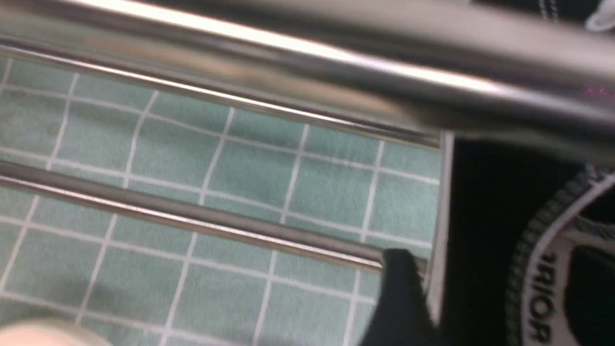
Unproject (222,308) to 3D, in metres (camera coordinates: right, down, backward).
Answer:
(-0.047, 0.072, -0.239)

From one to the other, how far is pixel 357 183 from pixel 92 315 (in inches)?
6.49

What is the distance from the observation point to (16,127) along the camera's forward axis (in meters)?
0.27

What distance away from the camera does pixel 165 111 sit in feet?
0.88

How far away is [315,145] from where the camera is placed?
0.26 m

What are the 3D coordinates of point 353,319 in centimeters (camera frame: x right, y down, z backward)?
(2.5, 7.7, -23.4)

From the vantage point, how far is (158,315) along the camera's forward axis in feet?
0.78

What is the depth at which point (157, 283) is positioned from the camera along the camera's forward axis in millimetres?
244

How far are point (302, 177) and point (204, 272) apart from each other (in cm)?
7.7

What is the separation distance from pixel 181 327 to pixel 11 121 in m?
0.16

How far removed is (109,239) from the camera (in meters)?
0.25

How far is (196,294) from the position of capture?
0.792 ft

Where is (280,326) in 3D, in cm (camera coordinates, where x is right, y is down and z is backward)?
(-1.5, 8.0, -23.4)

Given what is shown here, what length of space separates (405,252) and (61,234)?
8.52 inches

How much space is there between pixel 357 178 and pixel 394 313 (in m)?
0.17

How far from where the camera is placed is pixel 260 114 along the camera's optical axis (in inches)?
10.22

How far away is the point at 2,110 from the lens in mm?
269

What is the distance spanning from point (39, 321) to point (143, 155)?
0.10 meters
